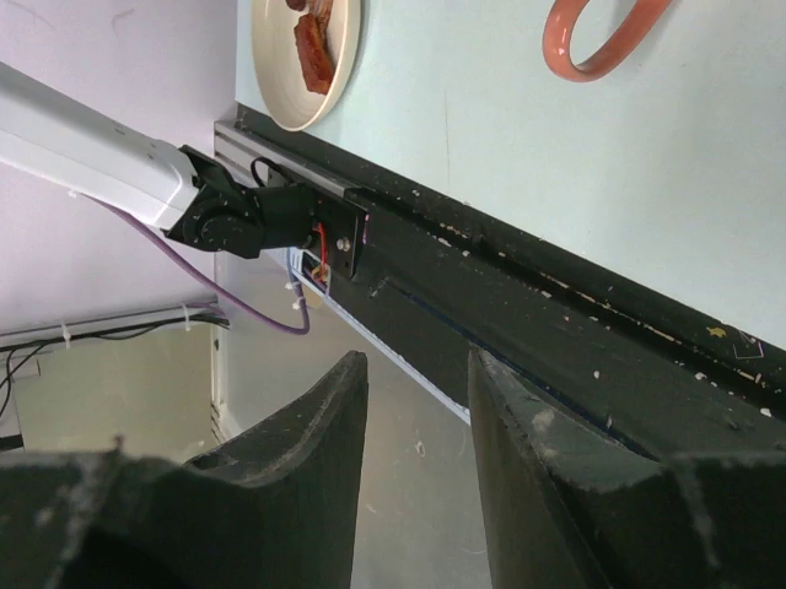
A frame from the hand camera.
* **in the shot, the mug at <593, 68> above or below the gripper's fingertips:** Above.
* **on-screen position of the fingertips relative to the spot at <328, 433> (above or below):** Above.
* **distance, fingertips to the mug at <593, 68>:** 0.163 metres.
